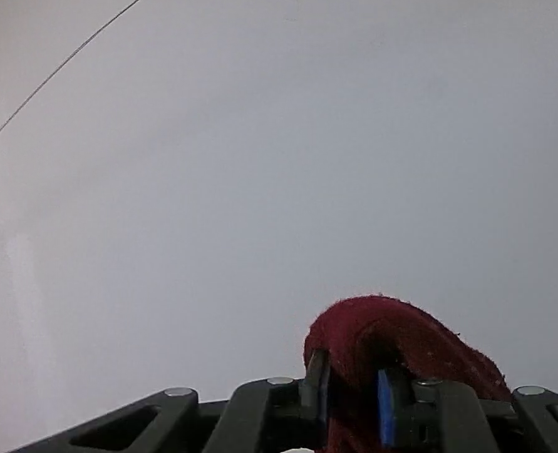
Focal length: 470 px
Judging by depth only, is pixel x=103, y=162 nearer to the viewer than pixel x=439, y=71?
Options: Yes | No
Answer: No
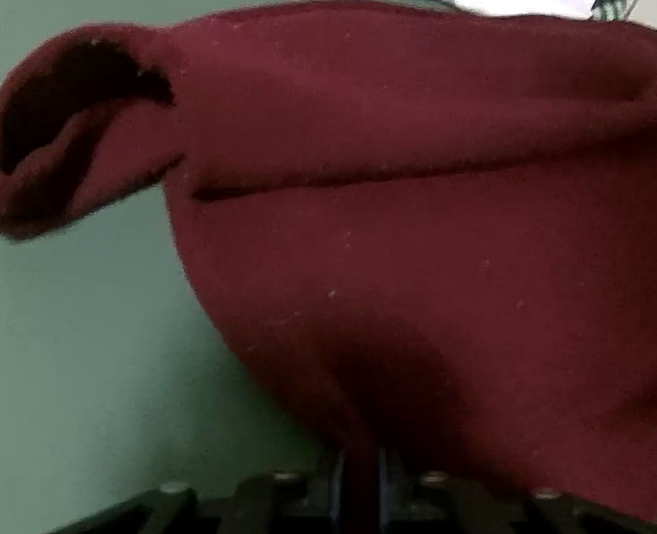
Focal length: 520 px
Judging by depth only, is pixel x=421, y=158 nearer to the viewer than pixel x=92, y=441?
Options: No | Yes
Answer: No
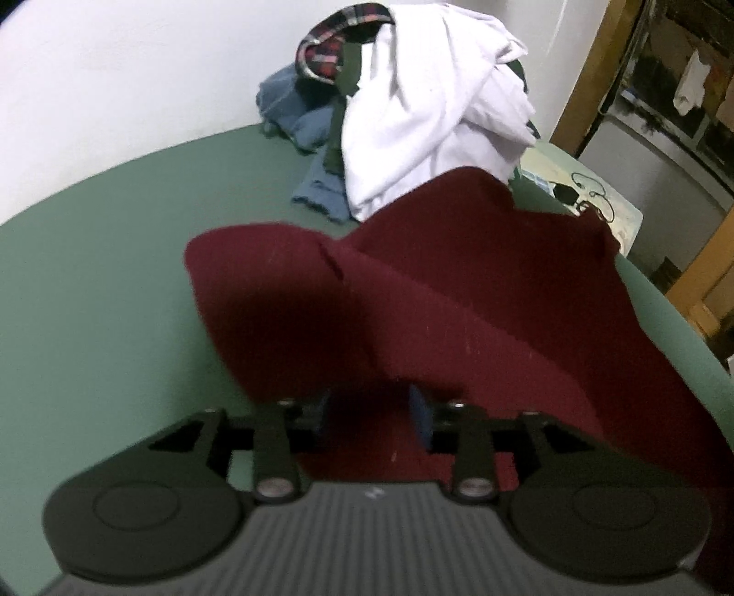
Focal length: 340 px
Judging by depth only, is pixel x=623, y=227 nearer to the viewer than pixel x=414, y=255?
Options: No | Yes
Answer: No
